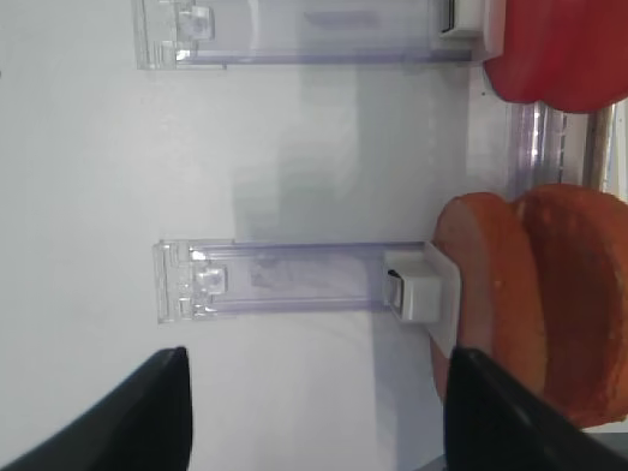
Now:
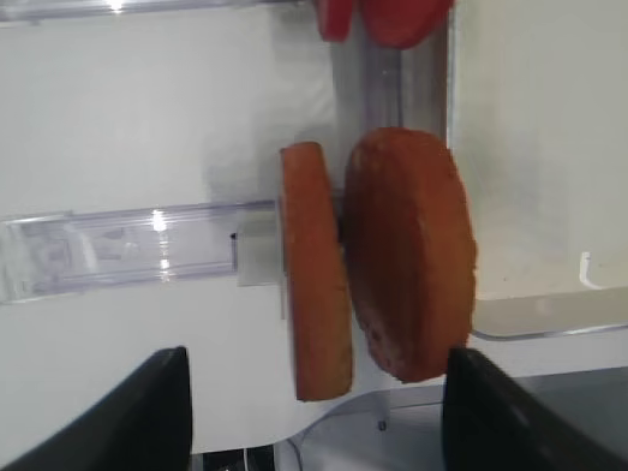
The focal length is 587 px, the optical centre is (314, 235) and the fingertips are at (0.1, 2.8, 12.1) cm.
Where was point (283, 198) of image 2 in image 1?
[485, 243]
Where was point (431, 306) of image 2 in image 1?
[622, 357]
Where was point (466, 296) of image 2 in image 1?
out of view
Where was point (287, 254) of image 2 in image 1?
[488, 295]
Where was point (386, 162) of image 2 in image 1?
[566, 217]
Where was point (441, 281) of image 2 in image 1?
out of view
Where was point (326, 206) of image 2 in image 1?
[528, 253]
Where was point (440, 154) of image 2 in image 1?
out of view
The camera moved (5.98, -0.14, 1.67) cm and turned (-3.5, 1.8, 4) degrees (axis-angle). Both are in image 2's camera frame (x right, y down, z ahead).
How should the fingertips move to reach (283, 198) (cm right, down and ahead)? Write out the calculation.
In image 1: (485, 243)
Lens distortion: small
With the camera's turn undone = (485, 243) rotated by (3.5, -1.8, -4) degrees = (464, 196)
Shift in x = 464 - 283 = 181 px
Pixels from centre = 464 - 314 = 150 px
Depth = (focal length * move right - pixels from centre * move ahead) / shift = (587 * 5.98 - 150 * 1.67) / 181 = (3510.26 - 250.5) / 181 = 3259.76 / 181 = 18.0 cm
Right of the camera = (x - centre x) * depth / focal length = (283 - 314) * 18.0 / 587 = -1.0 cm
Down from the camera = (y - centre y) * depth / focal length = (198 - 235) * 18.0 / 587 = -1.1 cm
From the fingertips = (right, down, depth) - fingertips = (-1.0, -1.1, 18.0) - (0.1, 2.8, 12.1) = (-1.1, -3.9, 5.9) cm
Between the fingers? no
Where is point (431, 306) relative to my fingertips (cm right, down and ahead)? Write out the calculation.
In image 1: (622, 357)
Lens distortion: small
With the camera's turn undone = (622, 357) rotated by (3.5, -1.8, -4) degrees = (602, 298)
Shift in x = 602 - 431 = 171 px
Pixels from centre = 602 - 314 = 288 px
Depth = (focal length * move right - pixels from centre * move ahead) / shift = (587 * 5.98 - 288 * 1.67) / 171 = (3510.26 - 480.96) / 171 = 3029.3 / 171 = 17.7 cm
Right of the camera = (x - centre x) * depth / focal length = (431 - 314) * 17.7 / 587 = 3.5 cm
Down from the camera = (y - centre y) * depth / focal length = (306 - 235) * 17.7 / 587 = 2.1 cm
From the fingertips = (right, down, depth) - fingertips = (3.5, 2.1, 17.7) - (0.1, 2.8, 12.1) = (3.4, -0.7, 5.6) cm
Between the fingers? no
